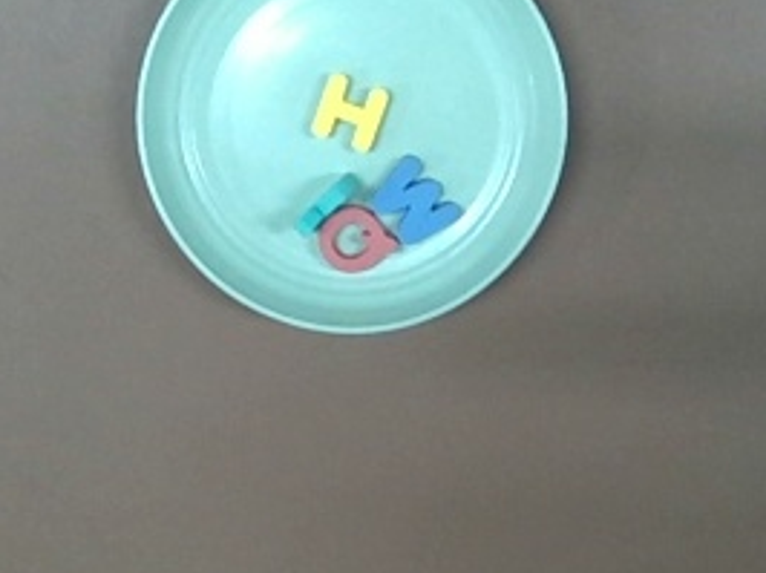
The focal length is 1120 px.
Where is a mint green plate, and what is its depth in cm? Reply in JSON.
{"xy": [205, 156], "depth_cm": 53.9}
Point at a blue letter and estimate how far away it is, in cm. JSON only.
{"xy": [421, 197], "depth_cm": 54.1}
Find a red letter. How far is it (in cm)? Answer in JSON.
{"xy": [355, 237], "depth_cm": 54.7}
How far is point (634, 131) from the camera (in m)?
0.545
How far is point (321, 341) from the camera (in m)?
0.566
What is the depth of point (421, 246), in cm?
54.9
